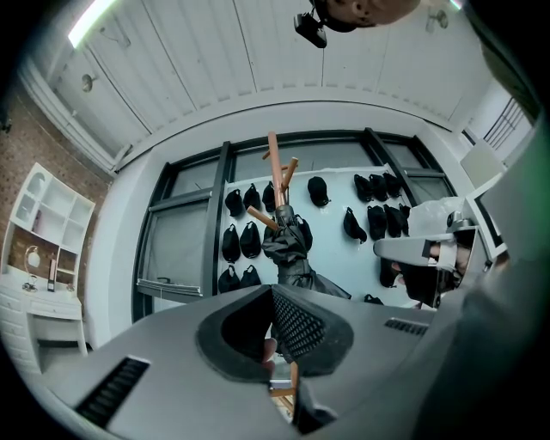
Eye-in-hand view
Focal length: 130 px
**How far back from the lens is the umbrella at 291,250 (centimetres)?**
The umbrella at 291,250 sits 20.6 cm from the camera.

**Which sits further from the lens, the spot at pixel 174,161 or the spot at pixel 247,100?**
Of the spot at pixel 247,100 and the spot at pixel 174,161, the more distant from the viewpoint is the spot at pixel 174,161.

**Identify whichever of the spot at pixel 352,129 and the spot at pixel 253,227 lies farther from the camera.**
In this photo, of the spot at pixel 352,129 and the spot at pixel 253,227, the more distant one is the spot at pixel 352,129.

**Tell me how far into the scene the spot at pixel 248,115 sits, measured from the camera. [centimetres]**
The spot at pixel 248,115 sits 108.6 cm from the camera.

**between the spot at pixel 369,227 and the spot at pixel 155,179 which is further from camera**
As for the spot at pixel 369,227 and the spot at pixel 155,179, the farther away is the spot at pixel 155,179.

